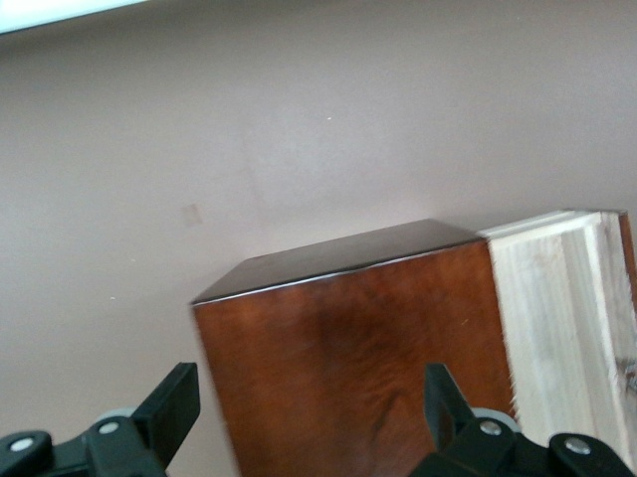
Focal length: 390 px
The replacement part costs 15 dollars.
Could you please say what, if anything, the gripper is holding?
The gripper does not appear to be holding anything, as its jaws are open and apart.
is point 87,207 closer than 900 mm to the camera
Yes
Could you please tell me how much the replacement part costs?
The replacement part costs 15 dollars.
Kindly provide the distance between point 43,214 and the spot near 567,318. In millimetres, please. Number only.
678
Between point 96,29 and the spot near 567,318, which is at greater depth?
point 96,29
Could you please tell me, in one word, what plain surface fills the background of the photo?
Wall
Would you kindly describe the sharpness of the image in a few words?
Slightly soft and grainy
